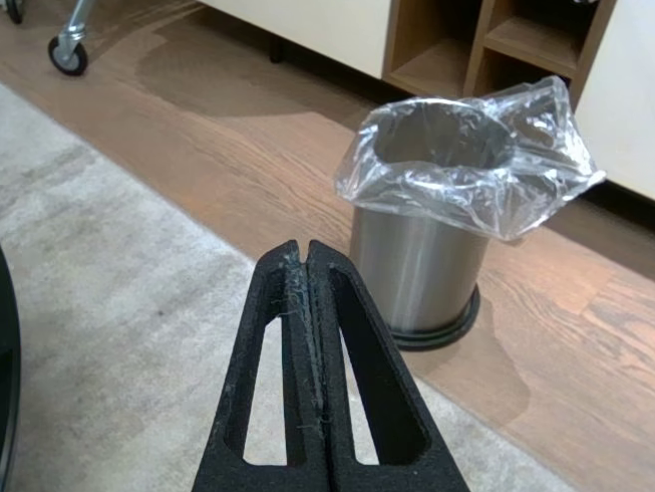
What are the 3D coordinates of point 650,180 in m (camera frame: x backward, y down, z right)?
(-1.126, -0.100, 0.507)

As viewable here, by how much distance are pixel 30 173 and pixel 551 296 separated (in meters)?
1.015

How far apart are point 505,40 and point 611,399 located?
1.985ft

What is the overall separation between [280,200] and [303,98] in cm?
37.1

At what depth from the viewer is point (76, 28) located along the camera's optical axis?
1517mm

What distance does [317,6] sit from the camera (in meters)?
1.410

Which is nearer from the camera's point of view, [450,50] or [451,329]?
[451,329]

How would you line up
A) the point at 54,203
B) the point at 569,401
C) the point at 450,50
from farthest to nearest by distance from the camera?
the point at 450,50 > the point at 54,203 > the point at 569,401

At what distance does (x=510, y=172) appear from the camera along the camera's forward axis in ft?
2.756

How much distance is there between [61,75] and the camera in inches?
62.74

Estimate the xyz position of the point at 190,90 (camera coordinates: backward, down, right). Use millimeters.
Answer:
(-1562, -364, -331)

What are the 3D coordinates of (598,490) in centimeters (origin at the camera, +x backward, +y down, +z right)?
(-88.1, 32.1, 35.0)

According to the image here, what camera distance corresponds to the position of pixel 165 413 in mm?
912

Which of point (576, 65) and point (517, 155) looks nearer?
point (517, 155)

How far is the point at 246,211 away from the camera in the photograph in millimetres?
1254

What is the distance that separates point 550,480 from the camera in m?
0.881

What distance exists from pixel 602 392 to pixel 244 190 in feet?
2.356

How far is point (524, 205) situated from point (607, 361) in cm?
39.1

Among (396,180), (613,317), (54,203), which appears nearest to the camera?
(396,180)

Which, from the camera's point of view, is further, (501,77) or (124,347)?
(501,77)

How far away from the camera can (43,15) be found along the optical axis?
182.4cm

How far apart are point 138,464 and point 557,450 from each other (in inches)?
22.54

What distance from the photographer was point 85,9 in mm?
1506
